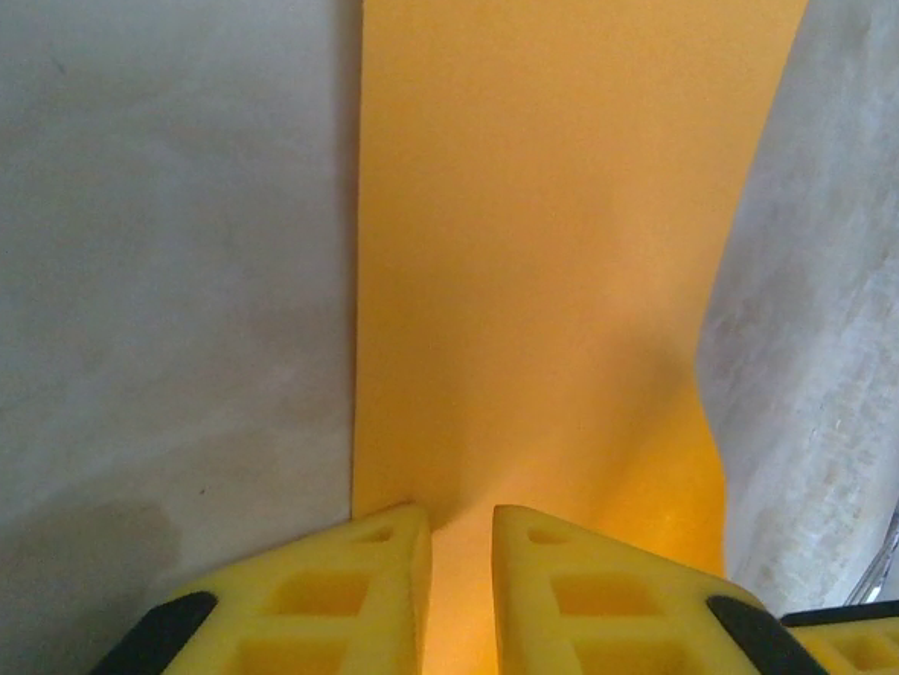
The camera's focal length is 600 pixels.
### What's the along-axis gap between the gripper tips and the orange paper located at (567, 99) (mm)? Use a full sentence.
Only counting the approach direction, the orange paper located at (567, 99) is forward of the fingertip plane by 26 millimetres.

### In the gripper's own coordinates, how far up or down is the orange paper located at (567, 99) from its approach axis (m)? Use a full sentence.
The gripper's vertical error to the orange paper located at (567, 99), expressed in its own frame, is 0.061 metres up.

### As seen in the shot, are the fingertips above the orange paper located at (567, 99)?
No.

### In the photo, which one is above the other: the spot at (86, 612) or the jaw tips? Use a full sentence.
In the photo, the jaw tips are above the spot at (86, 612).

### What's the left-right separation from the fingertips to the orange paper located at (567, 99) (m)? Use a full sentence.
The side offset from the fingertips to the orange paper located at (567, 99) works out to 0.016 metres to the right.

